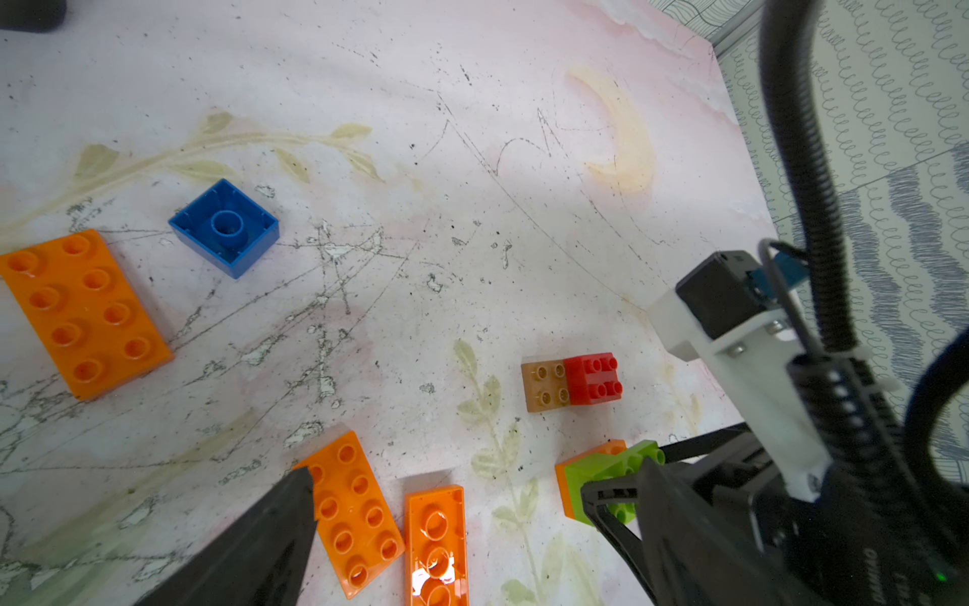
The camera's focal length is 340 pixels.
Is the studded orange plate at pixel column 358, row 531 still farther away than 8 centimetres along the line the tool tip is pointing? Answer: no
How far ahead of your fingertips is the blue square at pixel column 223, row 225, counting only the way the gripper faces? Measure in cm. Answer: 10.4 centimetres
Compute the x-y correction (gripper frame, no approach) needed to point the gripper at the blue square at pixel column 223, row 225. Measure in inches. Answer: 5.0 inches left / 1.6 inches up
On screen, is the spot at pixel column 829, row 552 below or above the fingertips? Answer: below
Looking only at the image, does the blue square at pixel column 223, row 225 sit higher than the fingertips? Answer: yes
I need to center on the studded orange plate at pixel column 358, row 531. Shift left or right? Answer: left
